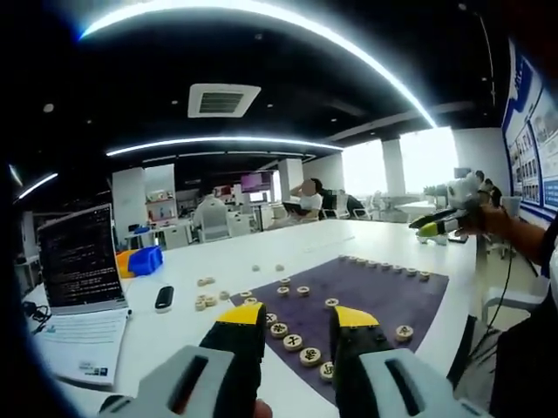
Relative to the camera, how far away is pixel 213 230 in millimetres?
2660

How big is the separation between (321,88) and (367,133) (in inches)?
105.46

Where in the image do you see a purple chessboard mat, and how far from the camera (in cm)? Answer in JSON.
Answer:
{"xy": [374, 293], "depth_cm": 34.4}

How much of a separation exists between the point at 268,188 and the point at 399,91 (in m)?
3.218

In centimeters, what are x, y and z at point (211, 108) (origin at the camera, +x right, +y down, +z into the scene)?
(-119.8, -172.3, 214.2)

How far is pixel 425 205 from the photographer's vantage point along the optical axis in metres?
2.114

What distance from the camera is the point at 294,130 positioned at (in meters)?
4.150

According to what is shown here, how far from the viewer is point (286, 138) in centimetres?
453.1

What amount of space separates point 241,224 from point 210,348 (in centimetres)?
331.9

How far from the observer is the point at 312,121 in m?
3.724

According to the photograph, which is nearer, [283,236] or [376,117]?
[283,236]

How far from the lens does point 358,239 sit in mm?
794

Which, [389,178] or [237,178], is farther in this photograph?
[237,178]

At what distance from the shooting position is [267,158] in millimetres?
6203

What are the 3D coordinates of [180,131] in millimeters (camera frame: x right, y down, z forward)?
(-2215, -1844, 2834)

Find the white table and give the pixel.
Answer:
(288, 239)

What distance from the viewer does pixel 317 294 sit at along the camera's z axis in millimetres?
376

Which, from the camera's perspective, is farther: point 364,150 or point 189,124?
point 364,150

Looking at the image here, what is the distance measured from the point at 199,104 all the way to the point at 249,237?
2.213 meters

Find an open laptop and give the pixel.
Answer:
(84, 261)
